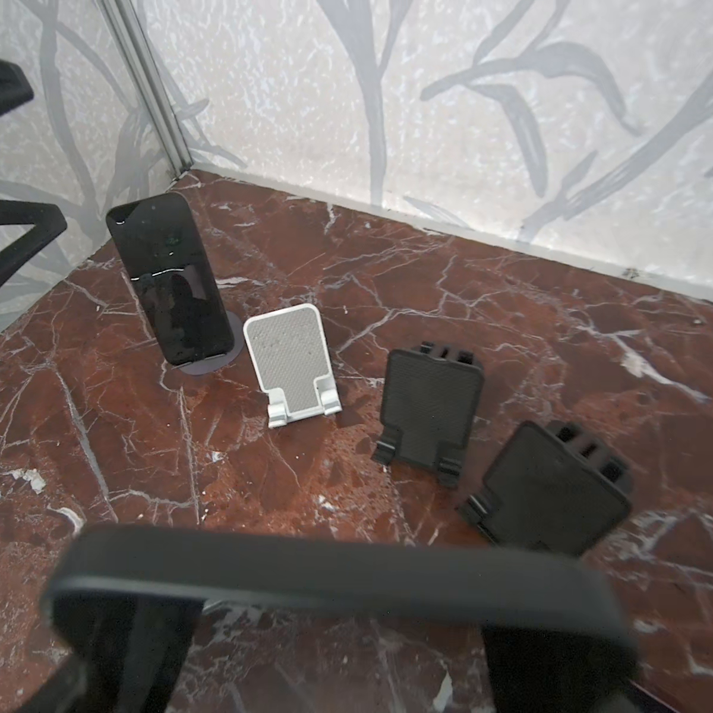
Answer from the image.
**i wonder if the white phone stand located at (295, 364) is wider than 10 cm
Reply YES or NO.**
NO

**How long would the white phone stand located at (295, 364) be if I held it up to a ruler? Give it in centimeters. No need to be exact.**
Around 10 cm long.

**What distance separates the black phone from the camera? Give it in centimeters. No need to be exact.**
It's 37 cm away.

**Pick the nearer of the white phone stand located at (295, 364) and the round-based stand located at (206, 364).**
Pretty sure it's the white phone stand.

